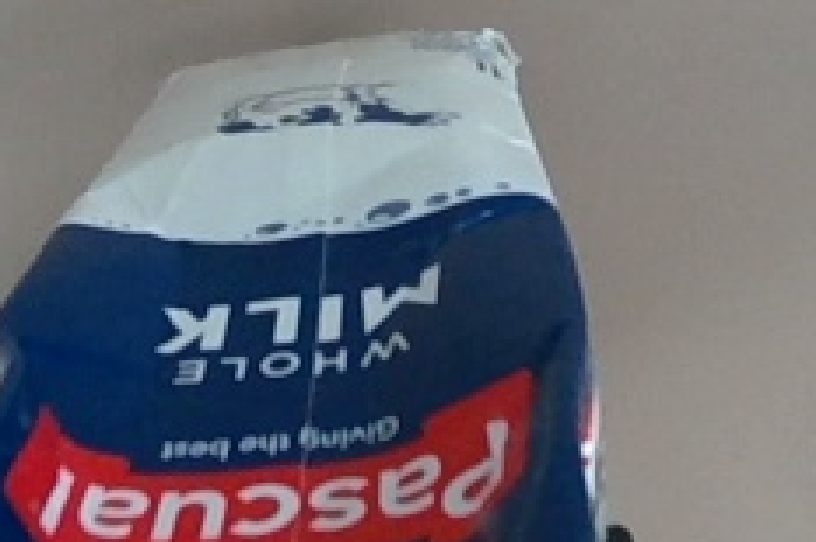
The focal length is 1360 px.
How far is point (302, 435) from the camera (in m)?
0.141
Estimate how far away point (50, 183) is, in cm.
46.5
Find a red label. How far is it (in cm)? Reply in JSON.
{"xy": [96, 512], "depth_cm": 13.0}
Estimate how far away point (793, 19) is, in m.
0.434
